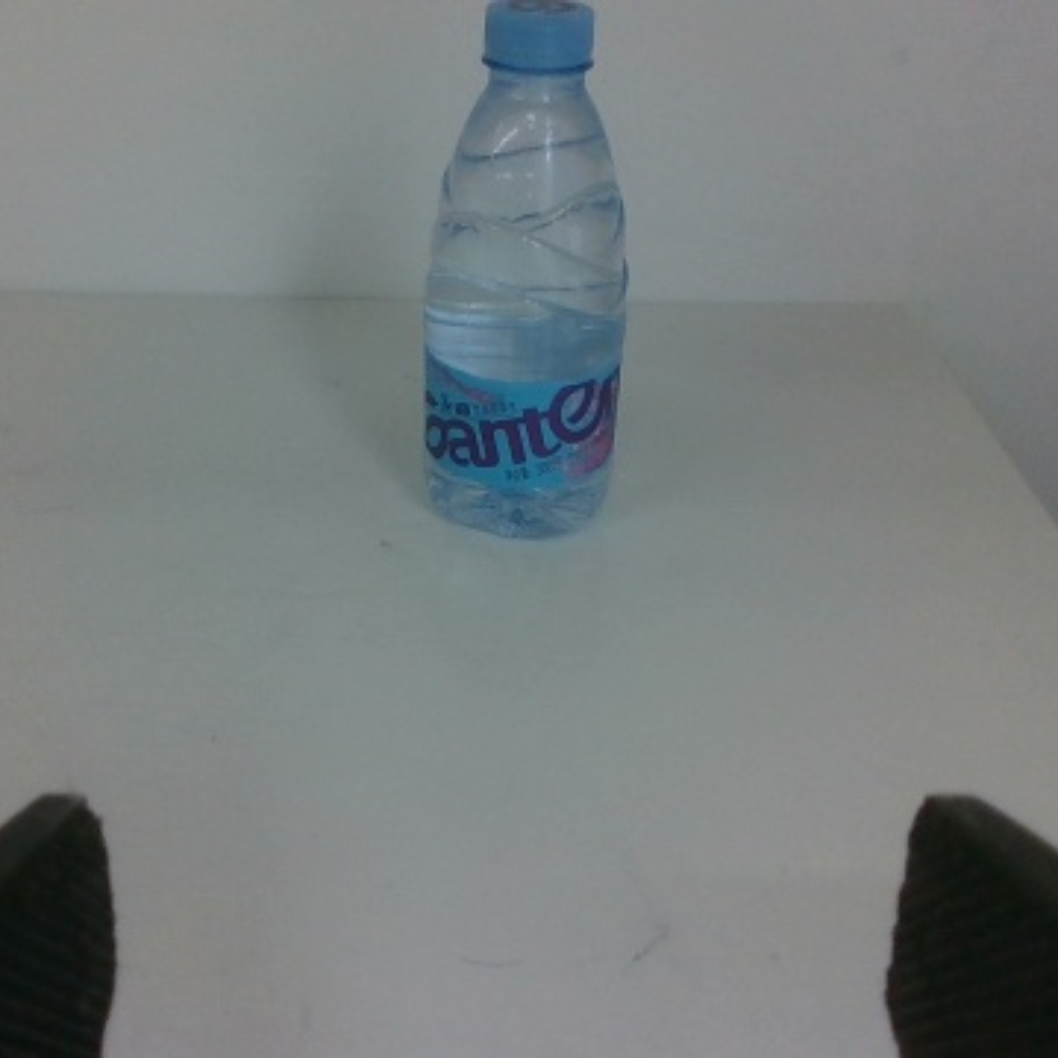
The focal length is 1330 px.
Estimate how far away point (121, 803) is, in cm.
34.6
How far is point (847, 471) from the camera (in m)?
0.503
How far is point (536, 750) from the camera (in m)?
0.364
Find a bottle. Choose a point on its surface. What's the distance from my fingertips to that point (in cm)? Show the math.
Where the fingertips would meet: pixel (515, 882), depth ≈ 11.9 cm
Bottle: pixel (530, 277), depth ≈ 40.8 cm
Ahead = object depth - fingertip depth = 40.8 - 11.9 = 28.9 cm
Right of the fingertips ≈ 2.1 cm
Down from the fingertips ≈ -10.8 cm
Straight-line distance = √(ahead² + right² + down²) = √(28.9² + 2.1² + (-10.8)²) = 30.9 cm
